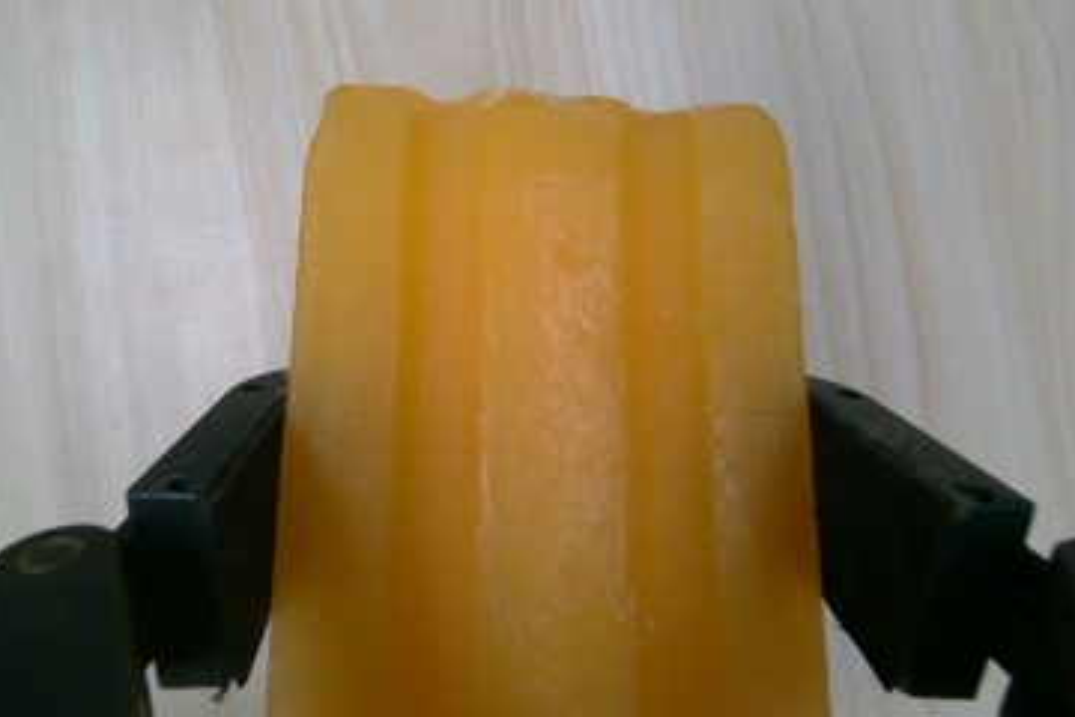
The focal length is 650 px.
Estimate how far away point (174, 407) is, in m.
0.181
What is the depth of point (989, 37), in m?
0.185
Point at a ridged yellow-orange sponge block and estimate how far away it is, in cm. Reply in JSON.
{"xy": [547, 536], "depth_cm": 7.6}
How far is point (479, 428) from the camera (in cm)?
7.7
